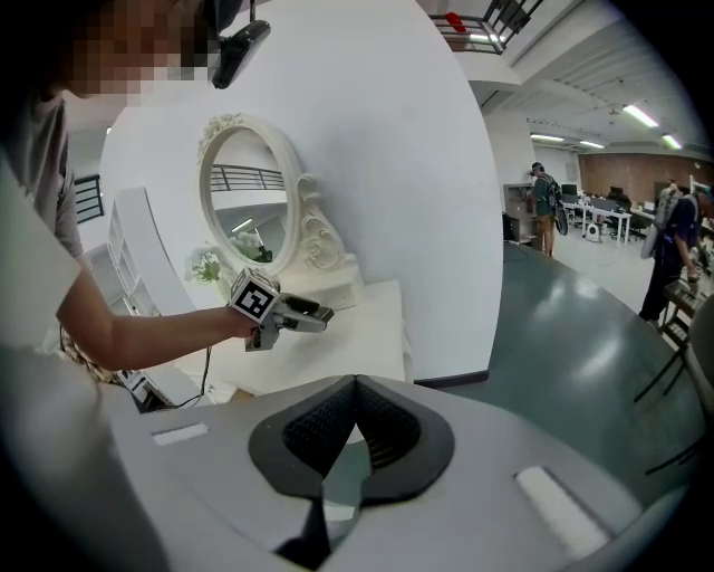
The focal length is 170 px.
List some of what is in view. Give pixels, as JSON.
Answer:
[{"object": "oval mirror", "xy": [248, 184]}]

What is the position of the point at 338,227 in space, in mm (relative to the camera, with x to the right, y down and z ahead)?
(-67, -214, 567)

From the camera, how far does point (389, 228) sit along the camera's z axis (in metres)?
0.550

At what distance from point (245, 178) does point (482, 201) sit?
892 millimetres

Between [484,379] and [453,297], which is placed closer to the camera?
[453,297]

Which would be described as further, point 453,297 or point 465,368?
point 465,368

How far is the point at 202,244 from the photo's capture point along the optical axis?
0.649m

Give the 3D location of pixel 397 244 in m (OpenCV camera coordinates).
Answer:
(0.139, -0.156, 0.570)

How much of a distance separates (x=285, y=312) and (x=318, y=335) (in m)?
0.161

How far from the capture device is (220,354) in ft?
1.649

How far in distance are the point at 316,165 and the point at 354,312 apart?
0.493 metres

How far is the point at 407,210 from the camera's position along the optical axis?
515mm

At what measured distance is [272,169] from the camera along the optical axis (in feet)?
1.640

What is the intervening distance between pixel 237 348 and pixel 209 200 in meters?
0.677

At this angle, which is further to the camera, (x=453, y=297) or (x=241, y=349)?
(x=453, y=297)

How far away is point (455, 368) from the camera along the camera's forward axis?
0.802 m

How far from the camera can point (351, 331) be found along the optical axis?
42.5 centimetres

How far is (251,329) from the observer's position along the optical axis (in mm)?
289
